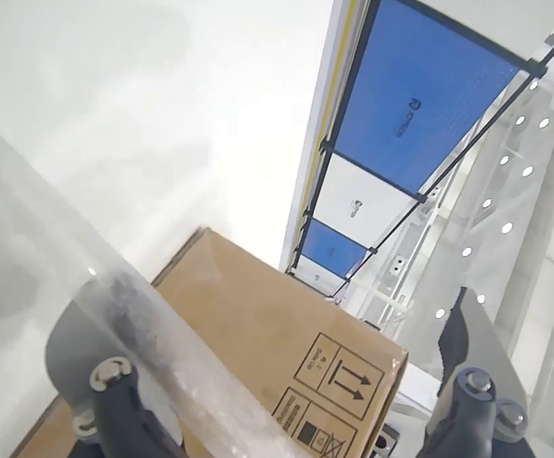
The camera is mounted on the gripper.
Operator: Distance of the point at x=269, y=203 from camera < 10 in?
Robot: No.
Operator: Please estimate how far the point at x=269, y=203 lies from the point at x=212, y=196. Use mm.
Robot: Around 135 mm.
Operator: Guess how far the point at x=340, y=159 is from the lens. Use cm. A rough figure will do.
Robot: Around 335 cm.
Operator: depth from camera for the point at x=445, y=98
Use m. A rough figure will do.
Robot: Around 2.26 m.
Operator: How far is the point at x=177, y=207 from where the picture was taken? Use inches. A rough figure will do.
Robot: Around 8 in.
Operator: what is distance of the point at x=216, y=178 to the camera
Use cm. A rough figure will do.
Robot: Around 22 cm.
